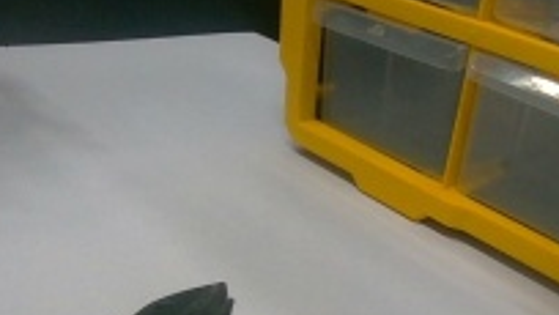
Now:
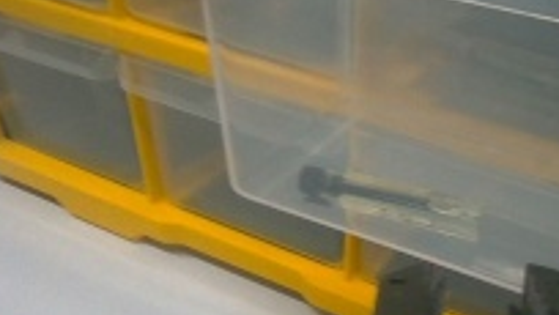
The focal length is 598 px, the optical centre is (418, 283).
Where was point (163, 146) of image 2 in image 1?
[475, 138]
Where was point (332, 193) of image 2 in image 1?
out of view
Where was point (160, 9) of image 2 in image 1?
[526, 16]
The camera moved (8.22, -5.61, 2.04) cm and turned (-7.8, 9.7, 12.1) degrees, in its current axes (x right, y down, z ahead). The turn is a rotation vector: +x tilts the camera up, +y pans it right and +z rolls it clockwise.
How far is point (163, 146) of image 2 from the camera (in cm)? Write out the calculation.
Same point in image 1: (475, 138)
Lens distortion: small
Corrected for the turn = (475, 138) rotated by (7.8, -9.7, -12.1) degrees = (332, 50)
Disparity in x = 332 - 163 = 169 px
Pixels from centre = 332 - 418 = -86 px
Depth = (focal length * move right - pixels from centre * move ahead) / disparity = (598 * 8.22 - (-86) * 2.04) / 169 = (4915.56 - (-175.44)) / 169 = 5091 / 169 = 30.1 cm
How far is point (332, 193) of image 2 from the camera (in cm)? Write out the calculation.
Same point in image 1: out of view, so can't triangulate
Estimated depth ≈ 16.5 cm
